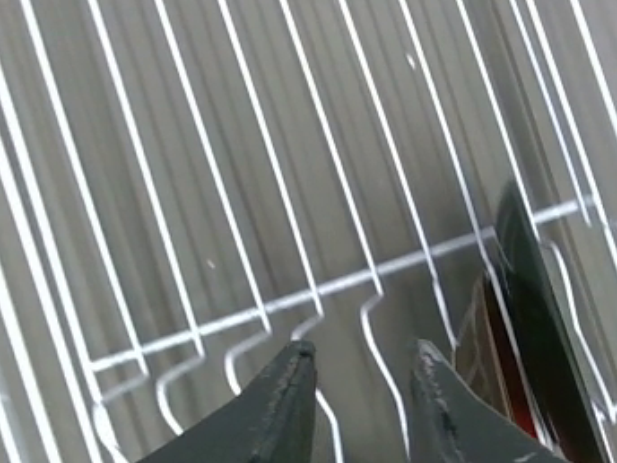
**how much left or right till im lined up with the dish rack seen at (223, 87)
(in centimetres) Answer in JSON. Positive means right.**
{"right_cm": -7.1}

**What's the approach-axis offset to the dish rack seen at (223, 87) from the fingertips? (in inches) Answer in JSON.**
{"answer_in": 8.8}

